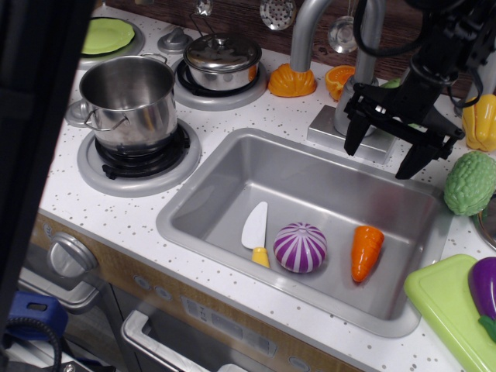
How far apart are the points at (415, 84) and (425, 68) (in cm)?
1.5
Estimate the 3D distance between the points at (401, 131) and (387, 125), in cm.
1.4
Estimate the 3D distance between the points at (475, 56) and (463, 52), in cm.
0.9
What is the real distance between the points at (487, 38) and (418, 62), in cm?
5.1
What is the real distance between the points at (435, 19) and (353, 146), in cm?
13.1
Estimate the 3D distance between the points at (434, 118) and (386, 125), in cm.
4.0
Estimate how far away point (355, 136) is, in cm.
43.4
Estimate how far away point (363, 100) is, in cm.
42.2
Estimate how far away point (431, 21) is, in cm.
35.8
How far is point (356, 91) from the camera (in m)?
0.411
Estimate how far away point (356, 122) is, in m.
0.423
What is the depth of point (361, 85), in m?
0.417
